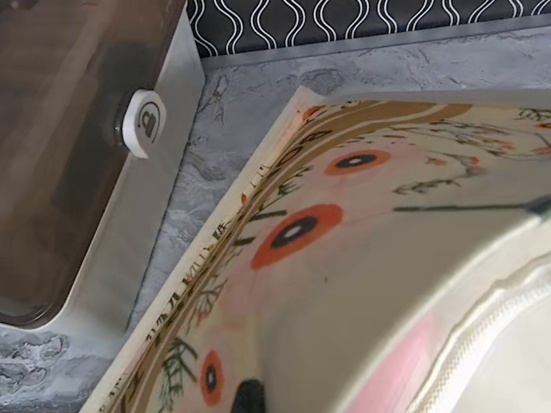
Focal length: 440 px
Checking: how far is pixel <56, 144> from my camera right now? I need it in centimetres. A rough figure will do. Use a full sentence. In camera coordinates, pixel <56, 144> has a depth of 30 centimeters.
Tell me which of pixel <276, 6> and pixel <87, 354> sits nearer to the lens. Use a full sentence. Of pixel <276, 6> and pixel <87, 354>, the lower depth value goes to pixel <87, 354>.
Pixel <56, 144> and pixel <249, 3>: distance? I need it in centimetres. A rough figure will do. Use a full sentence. The straight-line distance between pixel <56, 144> and pixel <249, 3> is 32 centimeters.
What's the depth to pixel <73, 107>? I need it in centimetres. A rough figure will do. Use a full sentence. Pixel <73, 107> lies at roughly 31 centimeters from the camera.
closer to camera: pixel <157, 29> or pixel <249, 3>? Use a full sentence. Of pixel <157, 29> and pixel <249, 3>, the camera is closer to pixel <157, 29>.
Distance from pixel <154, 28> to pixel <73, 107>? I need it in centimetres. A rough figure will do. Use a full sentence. The distance separating pixel <73, 107> and pixel <154, 28> is roughly 12 centimeters.
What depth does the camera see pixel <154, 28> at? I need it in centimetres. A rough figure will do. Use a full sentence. The camera is separated from pixel <154, 28> by 38 centimeters.
